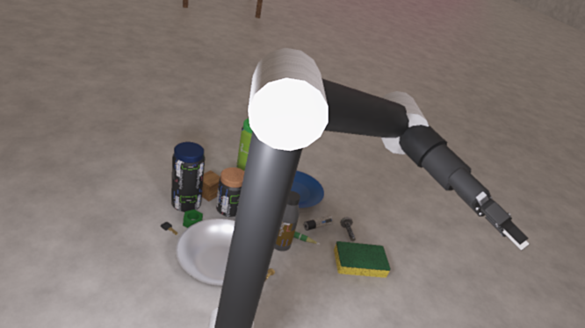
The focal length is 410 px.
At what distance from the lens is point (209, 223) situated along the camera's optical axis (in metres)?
0.844

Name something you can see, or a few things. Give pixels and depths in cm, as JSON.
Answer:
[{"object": "block", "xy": [210, 185], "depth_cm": 92.5}, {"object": "battery", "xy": [318, 223], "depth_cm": 93.0}, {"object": "nut", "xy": [191, 216], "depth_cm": 88.2}]

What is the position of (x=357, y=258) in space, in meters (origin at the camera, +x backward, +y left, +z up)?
(-0.847, -0.135, -0.196)

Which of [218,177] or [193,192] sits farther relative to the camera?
[218,177]

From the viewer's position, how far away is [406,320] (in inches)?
30.46

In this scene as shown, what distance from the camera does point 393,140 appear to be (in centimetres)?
57.4

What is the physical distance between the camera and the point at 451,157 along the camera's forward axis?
531mm

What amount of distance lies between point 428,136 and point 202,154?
0.465 metres

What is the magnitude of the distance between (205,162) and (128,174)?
0.628 ft

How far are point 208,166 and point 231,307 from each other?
60.9cm

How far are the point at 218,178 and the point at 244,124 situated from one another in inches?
5.55

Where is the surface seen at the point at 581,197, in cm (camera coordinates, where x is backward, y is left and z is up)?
(-130.5, -91.5, -10.8)

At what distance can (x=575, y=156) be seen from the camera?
1560 millimetres

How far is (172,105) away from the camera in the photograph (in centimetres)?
128.4

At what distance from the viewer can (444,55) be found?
7.763 feet

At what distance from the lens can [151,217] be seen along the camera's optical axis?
868 millimetres
